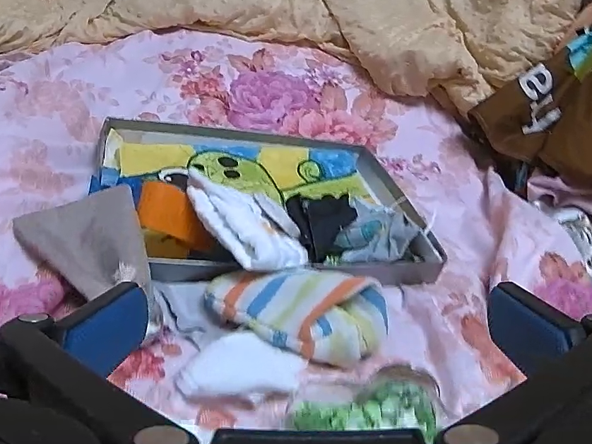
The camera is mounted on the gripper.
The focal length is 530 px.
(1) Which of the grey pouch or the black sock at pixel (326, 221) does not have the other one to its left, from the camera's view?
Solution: The grey pouch.
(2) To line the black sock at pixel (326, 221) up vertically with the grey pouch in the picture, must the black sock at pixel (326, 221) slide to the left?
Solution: Yes.
